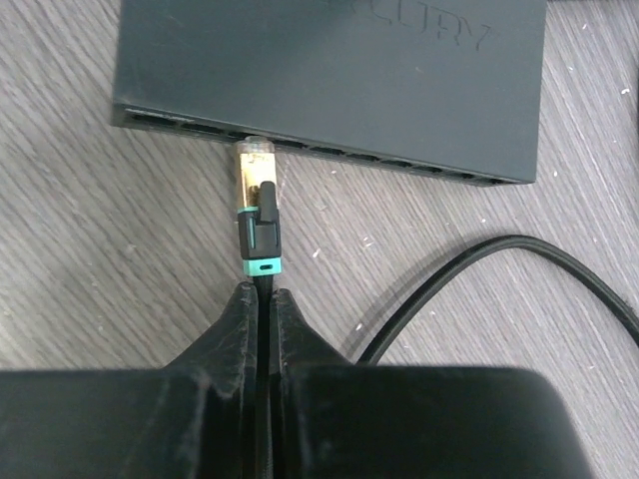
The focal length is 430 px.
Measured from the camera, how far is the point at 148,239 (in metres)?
0.134

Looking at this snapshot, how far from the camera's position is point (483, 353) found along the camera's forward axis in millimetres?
203

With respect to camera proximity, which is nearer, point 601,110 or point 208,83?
point 208,83

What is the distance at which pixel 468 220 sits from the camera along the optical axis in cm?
19.8

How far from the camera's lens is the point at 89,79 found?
12.6 centimetres

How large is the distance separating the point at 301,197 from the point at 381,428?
131 mm

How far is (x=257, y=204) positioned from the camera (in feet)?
0.433

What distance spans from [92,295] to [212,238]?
42 millimetres

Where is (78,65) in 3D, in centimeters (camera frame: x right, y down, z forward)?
(-7.4, -5.3, 12.5)

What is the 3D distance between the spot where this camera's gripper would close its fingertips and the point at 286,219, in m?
0.030

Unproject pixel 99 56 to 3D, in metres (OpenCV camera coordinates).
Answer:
(-0.068, -0.057, 0.127)

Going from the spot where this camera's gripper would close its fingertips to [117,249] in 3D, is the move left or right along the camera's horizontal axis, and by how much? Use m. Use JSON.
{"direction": "left", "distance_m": 0.045}

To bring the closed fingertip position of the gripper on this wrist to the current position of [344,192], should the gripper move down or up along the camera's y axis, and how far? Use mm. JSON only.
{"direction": "up", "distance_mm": 38}

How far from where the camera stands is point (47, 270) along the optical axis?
0.396 feet

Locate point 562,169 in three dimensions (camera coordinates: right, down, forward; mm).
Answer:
(120, -35, 227)

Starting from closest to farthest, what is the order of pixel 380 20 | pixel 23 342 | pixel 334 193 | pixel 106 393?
pixel 106 393, pixel 23 342, pixel 380 20, pixel 334 193

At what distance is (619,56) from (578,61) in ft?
0.110

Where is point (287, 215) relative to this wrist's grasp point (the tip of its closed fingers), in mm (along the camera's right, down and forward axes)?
(7, -29, 9)

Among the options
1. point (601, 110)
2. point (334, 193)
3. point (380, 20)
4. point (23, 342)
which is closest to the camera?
point (23, 342)

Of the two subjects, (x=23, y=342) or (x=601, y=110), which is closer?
(x=23, y=342)

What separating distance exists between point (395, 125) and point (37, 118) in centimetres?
11.3

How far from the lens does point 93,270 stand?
0.127 meters

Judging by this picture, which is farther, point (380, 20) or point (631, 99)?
point (631, 99)

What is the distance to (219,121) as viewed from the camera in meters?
0.121

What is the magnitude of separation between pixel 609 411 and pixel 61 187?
28.5 cm

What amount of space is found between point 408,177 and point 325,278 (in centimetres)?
5.6

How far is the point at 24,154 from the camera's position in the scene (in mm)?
118
